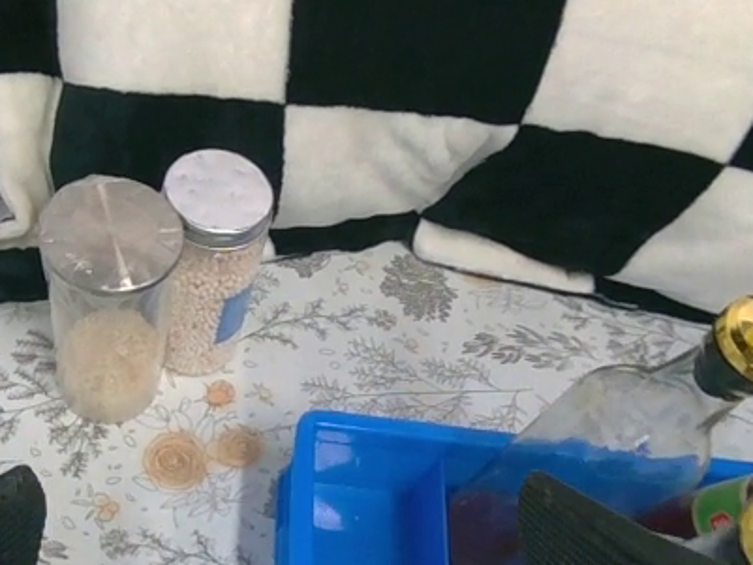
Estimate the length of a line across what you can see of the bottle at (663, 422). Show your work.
Real size ≈ 5.8 cm
Opposite edges: (633, 366), (696, 484)
Size in the image = √((696 − 633)² + (484 − 366)²) = 134 px
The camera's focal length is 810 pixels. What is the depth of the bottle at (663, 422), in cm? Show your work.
Distance = focal length × real size / size in the image = 810 × 5.8 / 134 = 35.1 cm
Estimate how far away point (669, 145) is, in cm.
50.9
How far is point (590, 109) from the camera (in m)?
0.486
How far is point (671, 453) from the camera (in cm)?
33.2
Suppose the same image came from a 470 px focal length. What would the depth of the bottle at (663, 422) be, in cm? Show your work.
Distance = focal length × real size / size in the image = 470 × 5.8 / 134 = 20.3 cm
